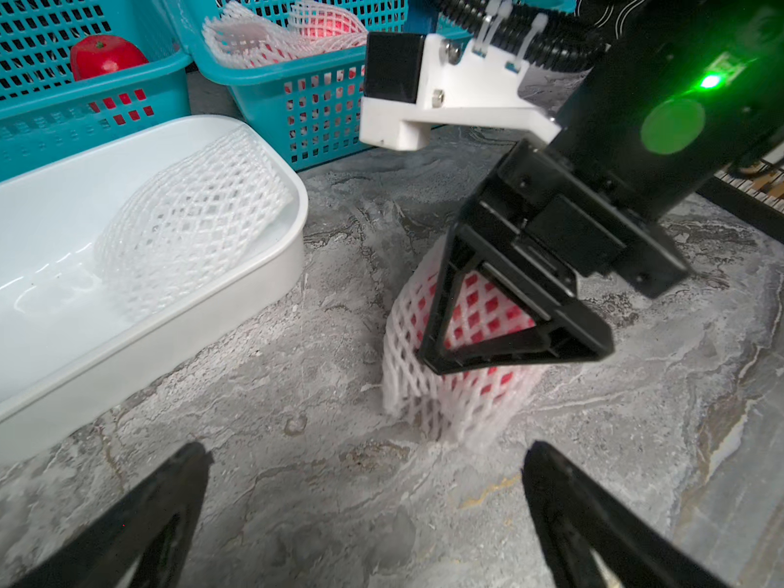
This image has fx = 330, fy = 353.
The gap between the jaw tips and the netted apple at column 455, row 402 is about 8 centimetres.
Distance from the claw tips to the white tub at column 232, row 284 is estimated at 13 centimetres.
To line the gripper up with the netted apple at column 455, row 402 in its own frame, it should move 4 centimetres right and 4 centimetres down.
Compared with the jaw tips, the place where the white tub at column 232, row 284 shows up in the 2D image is higher.
